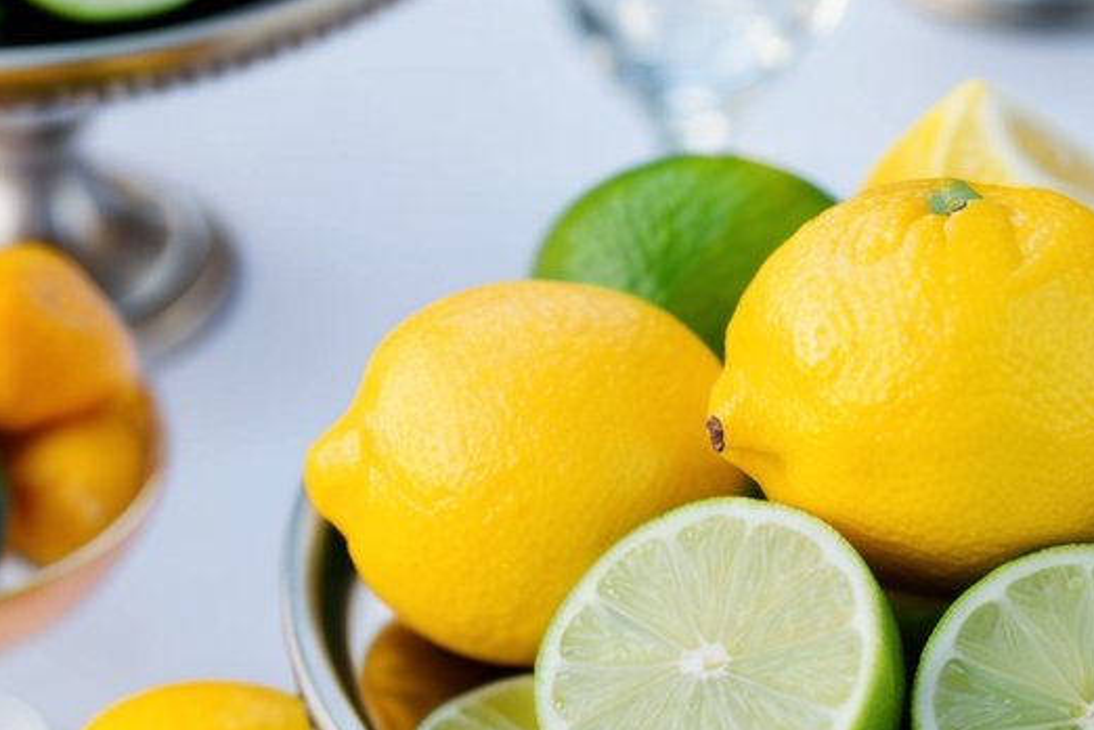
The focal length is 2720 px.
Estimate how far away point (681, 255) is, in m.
0.641
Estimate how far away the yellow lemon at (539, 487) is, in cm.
56.4
